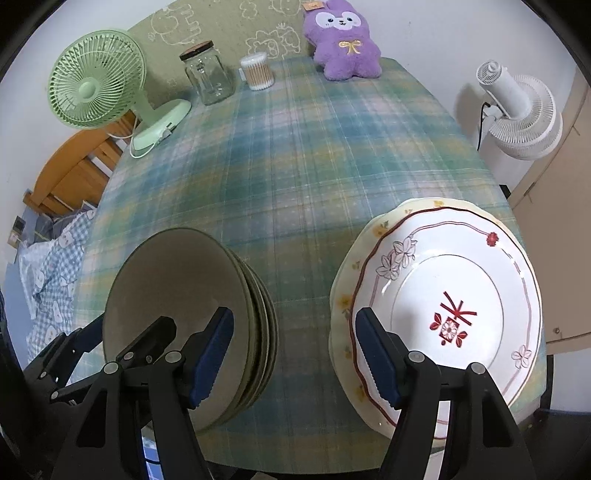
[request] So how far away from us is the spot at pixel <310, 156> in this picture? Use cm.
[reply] 26.9
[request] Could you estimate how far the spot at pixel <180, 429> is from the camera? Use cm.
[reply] 4.2
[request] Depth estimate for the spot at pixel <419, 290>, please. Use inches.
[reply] 6.2
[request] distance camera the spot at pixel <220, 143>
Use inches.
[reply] 12.5
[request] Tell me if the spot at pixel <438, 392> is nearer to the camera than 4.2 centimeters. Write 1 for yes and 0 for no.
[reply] 0
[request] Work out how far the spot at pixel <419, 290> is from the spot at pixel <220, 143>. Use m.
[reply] 0.337
